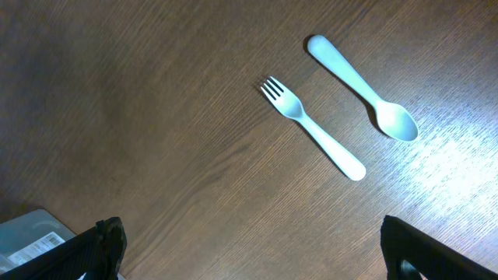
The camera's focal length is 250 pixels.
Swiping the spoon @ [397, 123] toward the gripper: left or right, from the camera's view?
left

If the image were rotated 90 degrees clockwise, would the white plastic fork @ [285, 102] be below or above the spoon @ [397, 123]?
above

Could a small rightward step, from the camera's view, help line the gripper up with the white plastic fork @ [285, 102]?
yes

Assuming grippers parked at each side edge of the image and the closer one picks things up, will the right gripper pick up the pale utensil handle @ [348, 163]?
yes

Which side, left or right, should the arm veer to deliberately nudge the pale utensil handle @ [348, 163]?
right

